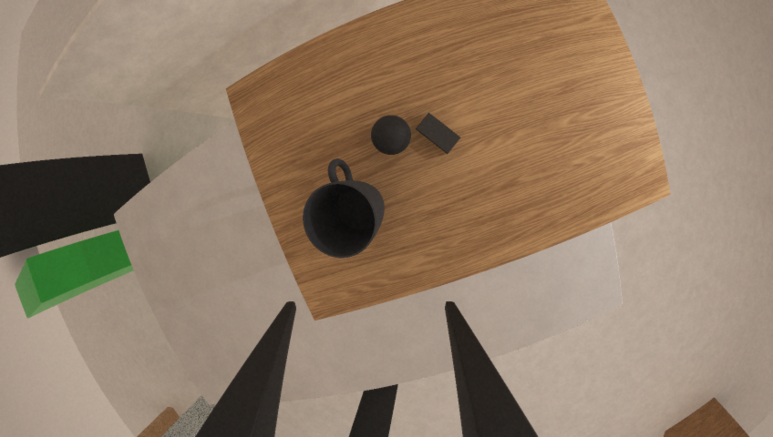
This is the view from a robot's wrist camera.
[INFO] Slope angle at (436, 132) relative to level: 0 degrees
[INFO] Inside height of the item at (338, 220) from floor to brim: 4.4in
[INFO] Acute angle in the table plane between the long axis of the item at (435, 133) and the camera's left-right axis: 38 degrees
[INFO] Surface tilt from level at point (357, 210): 0 degrees
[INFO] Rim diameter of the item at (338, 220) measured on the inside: 3.4in
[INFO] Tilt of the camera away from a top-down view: 13 degrees
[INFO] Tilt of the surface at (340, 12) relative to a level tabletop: 90 degrees
